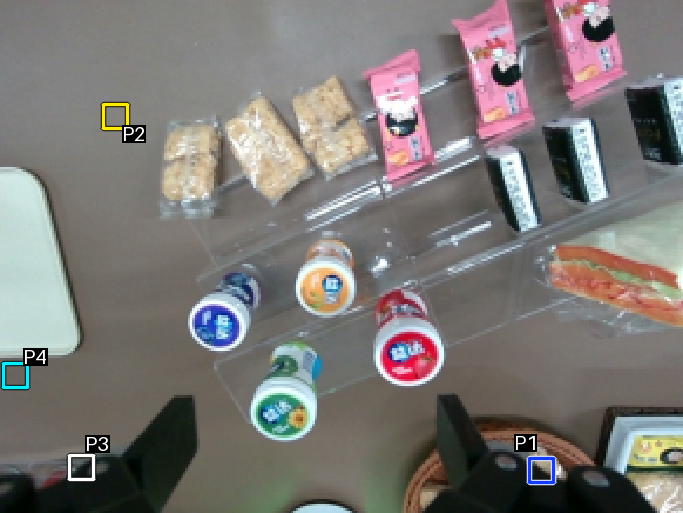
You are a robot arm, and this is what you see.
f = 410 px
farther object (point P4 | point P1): point P4
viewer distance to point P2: 500 millimeters
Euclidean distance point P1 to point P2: 565 millimeters
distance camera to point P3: 94 millimeters
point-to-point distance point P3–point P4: 691 millimeters
